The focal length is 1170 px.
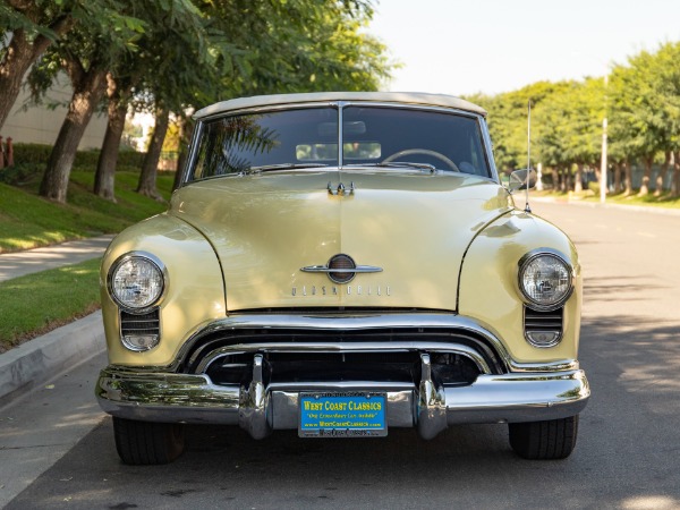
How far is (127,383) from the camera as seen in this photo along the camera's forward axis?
5141 mm

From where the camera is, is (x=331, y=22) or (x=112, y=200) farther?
(x=331, y=22)

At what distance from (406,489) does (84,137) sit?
48.3 metres

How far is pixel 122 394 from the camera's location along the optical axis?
16.8ft

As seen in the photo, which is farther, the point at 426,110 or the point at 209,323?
the point at 426,110

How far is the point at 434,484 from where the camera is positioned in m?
5.20

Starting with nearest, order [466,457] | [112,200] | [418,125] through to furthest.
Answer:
[466,457], [418,125], [112,200]

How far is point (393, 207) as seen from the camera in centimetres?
550

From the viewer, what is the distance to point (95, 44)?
22.4m

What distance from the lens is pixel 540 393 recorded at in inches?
198

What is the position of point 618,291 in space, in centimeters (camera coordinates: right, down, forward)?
(334, 44, 1398)

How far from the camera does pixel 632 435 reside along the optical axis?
20.2 feet

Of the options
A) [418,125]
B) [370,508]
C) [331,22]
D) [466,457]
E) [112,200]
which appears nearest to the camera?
[370,508]

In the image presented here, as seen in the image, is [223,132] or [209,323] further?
[223,132]

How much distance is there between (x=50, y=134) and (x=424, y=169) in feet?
137

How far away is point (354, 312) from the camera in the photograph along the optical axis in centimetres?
504

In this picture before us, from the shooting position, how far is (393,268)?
17.0ft

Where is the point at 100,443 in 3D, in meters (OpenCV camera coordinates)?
(-1.25, 0.99, 6.09)

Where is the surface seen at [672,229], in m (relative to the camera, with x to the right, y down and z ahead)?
(8.60, -0.66, 30.14)

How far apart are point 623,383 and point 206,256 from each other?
12.1 ft

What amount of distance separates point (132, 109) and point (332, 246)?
3007 centimetres

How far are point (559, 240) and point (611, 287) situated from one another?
964 centimetres

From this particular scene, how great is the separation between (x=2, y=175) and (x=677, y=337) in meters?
22.3
